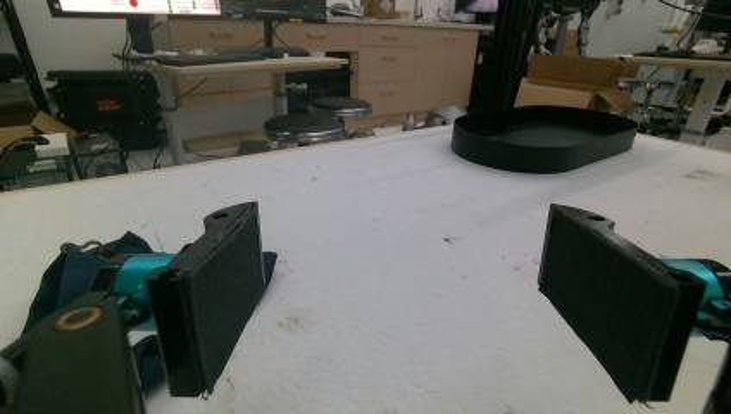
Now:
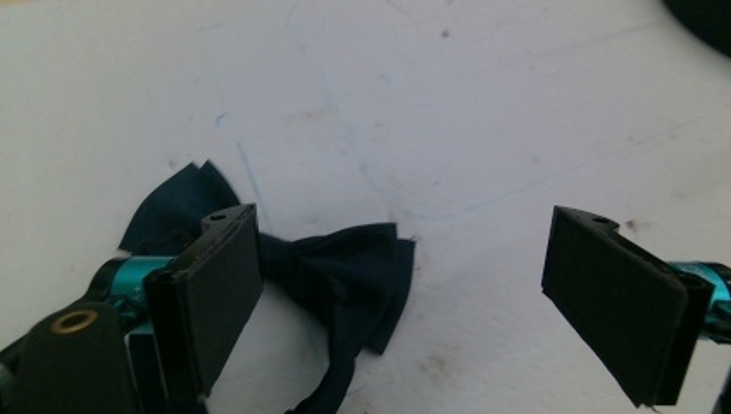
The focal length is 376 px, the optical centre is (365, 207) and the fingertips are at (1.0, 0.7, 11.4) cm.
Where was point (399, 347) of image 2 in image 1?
[261, 315]
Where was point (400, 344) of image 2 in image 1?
[262, 313]
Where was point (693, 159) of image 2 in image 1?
[488, 209]
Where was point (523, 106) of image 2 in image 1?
[366, 200]
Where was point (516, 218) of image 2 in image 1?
[361, 246]
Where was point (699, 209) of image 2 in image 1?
[495, 229]
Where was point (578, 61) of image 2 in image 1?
[404, 180]
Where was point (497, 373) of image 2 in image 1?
[343, 321]
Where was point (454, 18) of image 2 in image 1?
[319, 172]
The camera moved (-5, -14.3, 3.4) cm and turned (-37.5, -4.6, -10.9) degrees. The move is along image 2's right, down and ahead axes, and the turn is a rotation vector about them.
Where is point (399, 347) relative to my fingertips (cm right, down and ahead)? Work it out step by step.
In image 1: (261, 315)
Lens distortion: small
Corrected for the turn = (261, 315) rotated by (37.5, 4.6, 10.9) degrees = (295, 41)
Shift in y = 41 − 347 = -306 px
Pixels from centre = 41 − 207 = -166 px
Depth = (focal length × move down − pixels from centre × move ahead) ÷ shift = (376 × (-14.3) − (-166) × 3.4) ÷ (-306) = (-5376.8 − (-564.4)) ÷ (-306) = -4812.4 ÷ (-306) = 15.7 cm
Right of the camera = (x − centre x) × depth ÷ focal length = (399 − 365) × 15.7 ÷ 376 = 1.4 cm
Down from the camera = (y − centre y) × depth ÷ focal length = (347 − 207) × 15.7 ÷ 376 = 5.8 cm
From the fingertips = (right, down, depth) − fingertips = (1.4, 5.8, 15.7) − (1.0, 0.7, 11.4) = (0.4, 5.1, 4.3) cm
Would closing now pinch that exact spot? no
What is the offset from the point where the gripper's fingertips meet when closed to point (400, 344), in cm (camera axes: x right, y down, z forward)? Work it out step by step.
In image 1: (262, 313)
Lens distortion: small
Corrected for the turn = (262, 313) rotated by (37.5, 4.6, 10.9) degrees = (296, 39)
Shift in y = 39 − 344 = -305 px
Pixels from centre = 39 − 207 = -168 px
Depth = (focal length × move down − pixels from centre × move ahead) ÷ shift = (376 × (-14.3) − (-168) × 3.4) ÷ (-305) = (-5376.8 − (-571.2)) ÷ (-305) = -4805.6 ÷ (-305) = 15.8 cm
Right of the camera = (x − centre x) × depth ÷ focal length = (400 − 365) × 15.8 ÷ 376 = 1.5 cm
Down from the camera = (y − centre y) × depth ÷ focal length = (344 − 207) × 15.8 ÷ 376 = 5.8 cm
From the fingertips = (right, down, depth) − fingertips = (1.5, 5.8, 15.8) − (1.0, 0.7, 11.4) = (0.5, 5.1, 4.4) cm
Would closing now pinch that exact spot? no
